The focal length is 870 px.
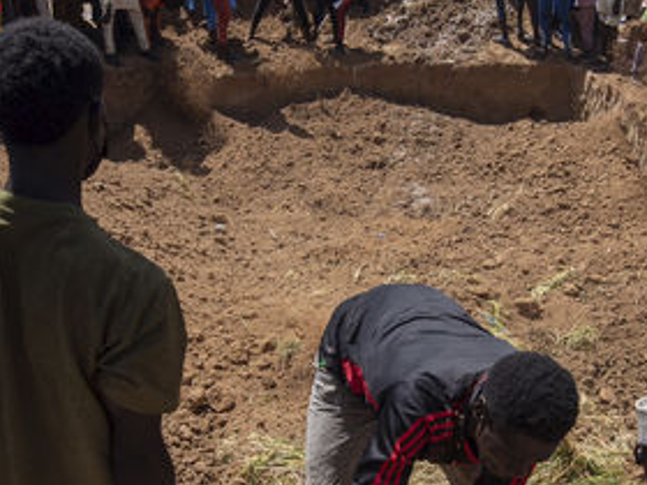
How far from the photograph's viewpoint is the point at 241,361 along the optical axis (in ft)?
19.4

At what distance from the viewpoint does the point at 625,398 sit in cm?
561

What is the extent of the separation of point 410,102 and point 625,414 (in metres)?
7.32

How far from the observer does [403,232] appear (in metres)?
8.62

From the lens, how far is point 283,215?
924 centimetres

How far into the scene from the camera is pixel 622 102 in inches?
392

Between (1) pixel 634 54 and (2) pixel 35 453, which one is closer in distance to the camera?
(2) pixel 35 453

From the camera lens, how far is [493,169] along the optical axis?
1032 centimetres

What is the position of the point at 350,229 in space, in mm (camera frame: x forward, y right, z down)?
(8845, 288, -113)

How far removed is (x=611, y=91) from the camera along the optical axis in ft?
33.9

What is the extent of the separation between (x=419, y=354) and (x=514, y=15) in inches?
451

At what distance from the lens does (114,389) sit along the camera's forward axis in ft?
5.79

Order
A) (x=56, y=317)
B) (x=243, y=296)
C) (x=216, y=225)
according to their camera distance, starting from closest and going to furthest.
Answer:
(x=56, y=317) < (x=243, y=296) < (x=216, y=225)

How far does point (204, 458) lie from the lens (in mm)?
4888

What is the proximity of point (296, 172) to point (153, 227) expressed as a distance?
2652 mm

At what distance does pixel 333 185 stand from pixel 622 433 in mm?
5568

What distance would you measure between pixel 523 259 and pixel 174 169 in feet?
13.3

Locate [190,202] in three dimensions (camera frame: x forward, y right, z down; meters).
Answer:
(9.08, -1.33, -0.39)

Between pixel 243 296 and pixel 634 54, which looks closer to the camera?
pixel 243 296

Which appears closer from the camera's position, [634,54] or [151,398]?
[151,398]

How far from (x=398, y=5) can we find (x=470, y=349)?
11332 mm

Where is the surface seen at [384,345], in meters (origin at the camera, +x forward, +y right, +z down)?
(2.56, 0.19, 0.31)

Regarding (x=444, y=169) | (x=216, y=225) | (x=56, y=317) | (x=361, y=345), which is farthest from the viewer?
(x=444, y=169)
